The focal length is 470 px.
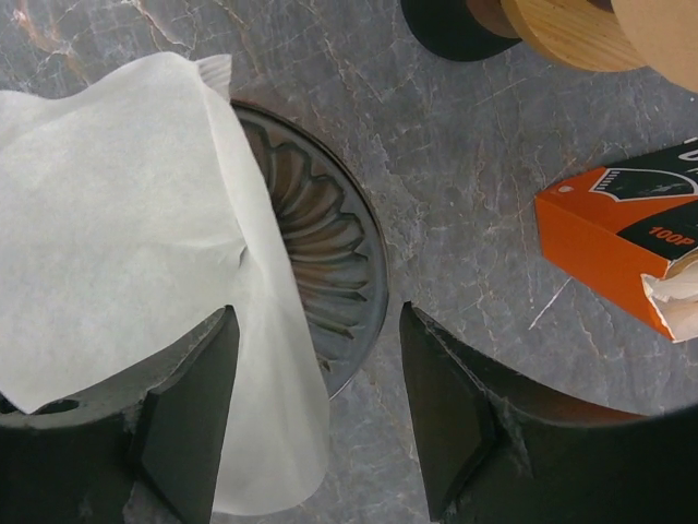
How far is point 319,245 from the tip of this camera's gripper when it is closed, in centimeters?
2.3

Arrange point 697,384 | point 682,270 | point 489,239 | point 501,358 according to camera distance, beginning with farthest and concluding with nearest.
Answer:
point 697,384, point 501,358, point 489,239, point 682,270

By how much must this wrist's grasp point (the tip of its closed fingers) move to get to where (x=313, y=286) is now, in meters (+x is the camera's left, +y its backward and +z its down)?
(0.002, -0.001, -0.009)

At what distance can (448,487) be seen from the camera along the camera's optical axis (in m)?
0.094

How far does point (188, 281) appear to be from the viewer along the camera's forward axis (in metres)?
0.139

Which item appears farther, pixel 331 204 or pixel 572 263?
pixel 572 263

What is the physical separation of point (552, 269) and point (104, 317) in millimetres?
347

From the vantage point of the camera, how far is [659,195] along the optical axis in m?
0.295

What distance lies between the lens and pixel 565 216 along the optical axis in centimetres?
32.4

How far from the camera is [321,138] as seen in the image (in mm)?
317

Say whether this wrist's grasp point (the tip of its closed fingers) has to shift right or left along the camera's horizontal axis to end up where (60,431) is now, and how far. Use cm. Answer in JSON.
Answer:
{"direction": "left", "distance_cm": 2.2}

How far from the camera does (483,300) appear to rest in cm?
38.9

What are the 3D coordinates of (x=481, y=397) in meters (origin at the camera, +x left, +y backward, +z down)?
(-0.022, -0.079, 0.023)

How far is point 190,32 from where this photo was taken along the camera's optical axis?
0.278 metres

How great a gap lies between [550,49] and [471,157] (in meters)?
0.162

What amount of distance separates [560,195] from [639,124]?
0.084 meters

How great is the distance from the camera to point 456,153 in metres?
0.337

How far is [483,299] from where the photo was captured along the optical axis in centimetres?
38.8

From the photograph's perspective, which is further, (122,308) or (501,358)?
(501,358)

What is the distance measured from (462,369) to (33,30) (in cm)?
30.9

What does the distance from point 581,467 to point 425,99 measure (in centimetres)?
29.9

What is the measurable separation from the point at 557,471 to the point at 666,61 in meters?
0.112

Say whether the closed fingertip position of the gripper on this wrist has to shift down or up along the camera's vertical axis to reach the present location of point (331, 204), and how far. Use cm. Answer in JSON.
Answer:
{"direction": "up", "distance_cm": 3.3}

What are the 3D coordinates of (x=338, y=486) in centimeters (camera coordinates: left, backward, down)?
(1.0, -43.9, 21.0)

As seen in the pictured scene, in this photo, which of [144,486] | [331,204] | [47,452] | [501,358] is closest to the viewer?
[47,452]

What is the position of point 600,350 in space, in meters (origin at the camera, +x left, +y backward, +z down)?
(-0.224, -0.431, 0.079)

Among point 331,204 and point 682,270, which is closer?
point 331,204
